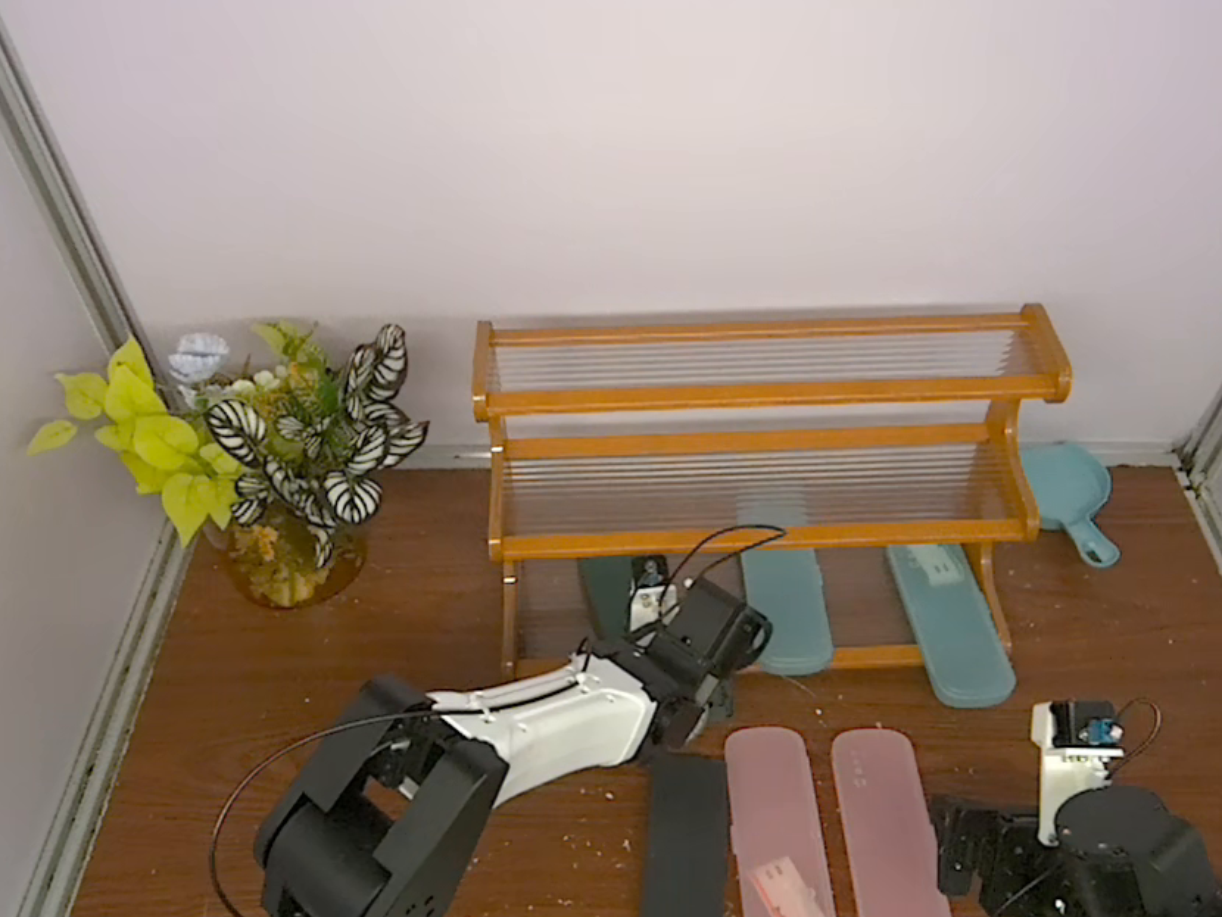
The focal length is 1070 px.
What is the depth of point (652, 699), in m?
0.703
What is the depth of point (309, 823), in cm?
55.2
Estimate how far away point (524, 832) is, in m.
0.941
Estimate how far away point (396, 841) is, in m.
0.532
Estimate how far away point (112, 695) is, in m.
1.098
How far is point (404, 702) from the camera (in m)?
0.564
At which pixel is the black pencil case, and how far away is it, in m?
(685, 822), 0.924 m
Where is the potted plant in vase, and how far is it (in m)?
(280, 442), 0.904 m
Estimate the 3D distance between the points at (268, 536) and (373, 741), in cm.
52.8
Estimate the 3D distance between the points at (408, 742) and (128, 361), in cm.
55.4
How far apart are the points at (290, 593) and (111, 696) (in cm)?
21.0
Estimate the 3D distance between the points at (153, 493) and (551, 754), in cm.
48.5
